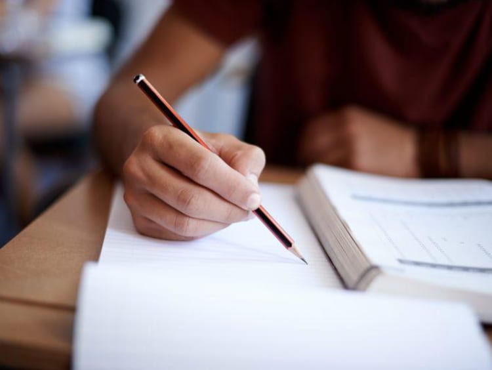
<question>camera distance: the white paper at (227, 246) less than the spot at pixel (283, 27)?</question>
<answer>yes</answer>
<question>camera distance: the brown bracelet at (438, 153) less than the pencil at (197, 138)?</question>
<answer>no</answer>
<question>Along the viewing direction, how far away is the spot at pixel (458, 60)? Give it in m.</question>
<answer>0.739 m</answer>
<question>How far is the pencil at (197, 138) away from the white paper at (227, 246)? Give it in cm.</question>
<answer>7.5 cm</answer>
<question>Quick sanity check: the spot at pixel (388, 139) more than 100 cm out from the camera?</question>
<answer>no</answer>
